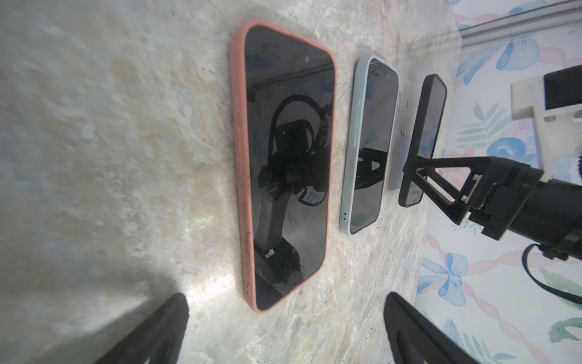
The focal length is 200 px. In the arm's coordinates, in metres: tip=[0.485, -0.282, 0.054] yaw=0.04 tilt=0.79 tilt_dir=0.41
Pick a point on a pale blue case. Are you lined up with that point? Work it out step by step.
Pale blue case: at (369, 145)
Where the gripper would land if lowered vertically: (248, 276)
Error right in the image ≈ 0.132 m
Error up in the image ≈ 0.066 m
Image right, in the arm's axes = (cos(yaw), sin(yaw)) = (cos(0.04), sin(0.04)) = (0.999, 0.040)
Image up, in the arm's axes = (-sin(yaw), cos(yaw)) = (-0.040, 0.999)
Move = error right · image right + error up · image up = 0.132 · (0.999, 0.040) + 0.066 · (-0.040, 0.999) = (0.129, 0.071) m
Target = tip + move = (0.485, -0.282) + (0.129, 0.071) = (0.614, -0.211) m
Distance to move = √(0.129² + 0.071²) = 0.147 m
Lined up (within 0.02 m)? 0.147 ≥ 0.02, so no
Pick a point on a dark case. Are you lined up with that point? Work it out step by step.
Dark case: at (425, 126)
Where the gripper would land if lowered vertically: (248, 276)
Error right in the image ≈ 0.235 m
Error up in the image ≈ 0.085 m
Image right, in the arm's axes = (cos(yaw), sin(yaw)) = (cos(0.04), sin(0.04)) = (0.999, 0.040)
Image up, in the arm's axes = (-sin(yaw), cos(yaw)) = (-0.040, 0.999)
Move = error right · image right + error up · image up = 0.235 · (0.999, 0.040) + 0.085 · (-0.040, 0.999) = (0.231, 0.094) m
Target = tip + move = (0.485, -0.282) + (0.231, 0.094) = (0.716, -0.188) m
Distance to move = √(0.231² + 0.094²) = 0.249 m
Lined up (within 0.02 m)? 0.249 ≥ 0.02, so no
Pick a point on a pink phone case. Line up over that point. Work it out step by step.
Pink phone case: at (284, 164)
Where the gripper would land if lowered vertically: (248, 276)
Error right in the image ≈ 0.024 m
Error up in the image ≈ 0.057 m
Image right, in the arm's axes = (cos(yaw), sin(yaw)) = (cos(0.04), sin(0.04)) = (0.999, 0.040)
Image up, in the arm's axes = (-sin(yaw), cos(yaw)) = (-0.040, 0.999)
Move = error right · image right + error up · image up = 0.024 · (0.999, 0.040) + 0.057 · (-0.040, 0.999) = (0.022, 0.058) m
Target = tip + move = (0.485, -0.282) + (0.022, 0.058) = (0.507, -0.224) m
Distance to move = √(0.022² + 0.058²) = 0.062 m
Already lined up (within 0.02 m)? 0.062 ≥ 0.02, so no
